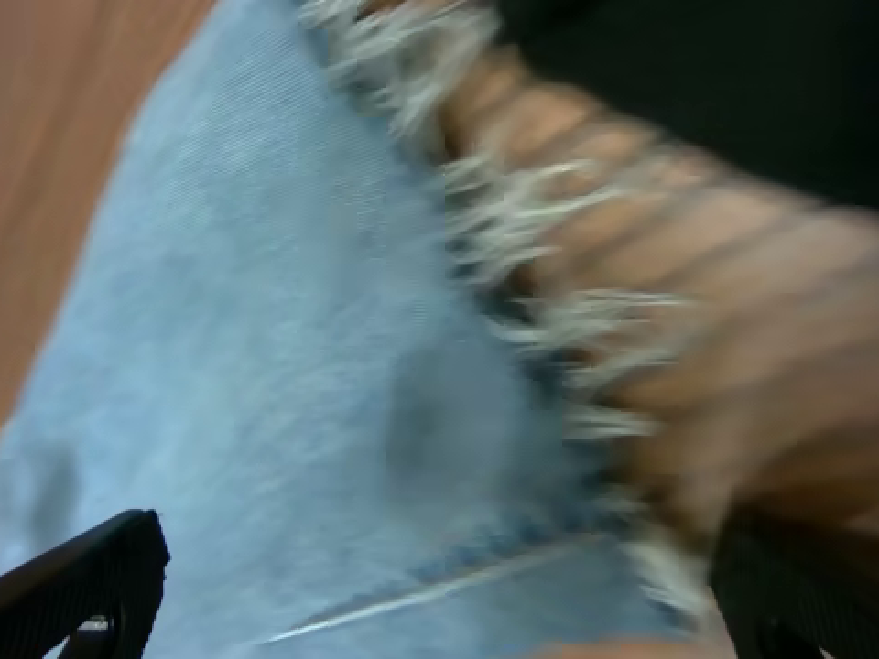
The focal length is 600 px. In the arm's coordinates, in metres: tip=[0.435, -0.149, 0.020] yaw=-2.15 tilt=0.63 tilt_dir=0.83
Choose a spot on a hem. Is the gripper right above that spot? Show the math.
Hem: pixel (504, 233)
Spot straight below the gripper: (530, 460)
Offset right in the image ≈ -0.009 m
Offset up in the image ≈ 0.044 m
Image right, in the arm's axes = (cos(yaw), sin(yaw)) = (cos(-2.15), sin(-2.15)) = (-0.547, -0.837)
Image up, in the arm's axes = (-sin(yaw), cos(yaw)) = (0.837, -0.547)
Move = offset right × image right + offset up × image up = -0.009 × (-0.547, -0.837) + 0.044 × (0.837, -0.547) = (0.042, -0.017) m
New position = tip + move = (0.435, -0.149) + (0.042, -0.017) = (0.477, -0.166) m
Length of the move = √(0.042² + (-0.017)²) = 0.045 m
Lined up (within 0.02 m)? 0.045 ≥ 0.02, so no
